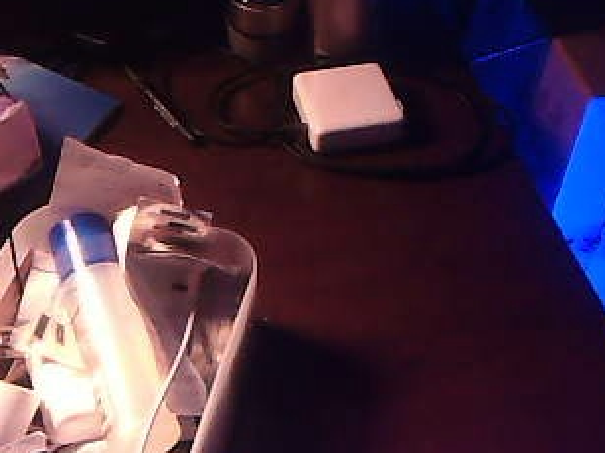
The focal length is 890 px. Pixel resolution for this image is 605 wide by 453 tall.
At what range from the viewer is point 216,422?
499mm

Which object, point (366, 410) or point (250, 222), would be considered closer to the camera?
point (366, 410)

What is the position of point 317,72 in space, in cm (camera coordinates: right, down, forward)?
(1.3, -13.3, 76.3)

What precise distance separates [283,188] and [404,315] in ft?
0.486

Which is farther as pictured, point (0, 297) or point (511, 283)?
point (511, 283)

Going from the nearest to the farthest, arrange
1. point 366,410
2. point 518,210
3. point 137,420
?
point 137,420, point 366,410, point 518,210

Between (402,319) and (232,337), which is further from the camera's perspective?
(402,319)

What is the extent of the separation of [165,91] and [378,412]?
352mm

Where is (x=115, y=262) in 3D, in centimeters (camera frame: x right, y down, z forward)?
(-10.9, 2.1, 53.2)

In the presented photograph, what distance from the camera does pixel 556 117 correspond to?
816 mm

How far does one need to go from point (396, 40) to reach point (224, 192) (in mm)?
258

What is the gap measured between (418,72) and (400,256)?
0.738 ft

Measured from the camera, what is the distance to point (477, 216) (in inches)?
27.33

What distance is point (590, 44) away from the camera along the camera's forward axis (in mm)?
813

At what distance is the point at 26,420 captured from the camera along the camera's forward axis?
493 mm

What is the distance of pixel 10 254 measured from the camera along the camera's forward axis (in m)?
0.549

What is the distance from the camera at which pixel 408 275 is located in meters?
0.650

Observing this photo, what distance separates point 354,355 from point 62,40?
41.9 centimetres

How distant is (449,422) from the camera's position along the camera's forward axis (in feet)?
1.875

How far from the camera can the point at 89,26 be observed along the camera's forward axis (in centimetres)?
83.3

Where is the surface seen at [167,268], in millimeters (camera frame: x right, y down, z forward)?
(-81, 25, 544)

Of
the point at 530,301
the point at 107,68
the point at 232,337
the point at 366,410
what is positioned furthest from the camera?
the point at 107,68

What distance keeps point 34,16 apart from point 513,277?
50.3cm
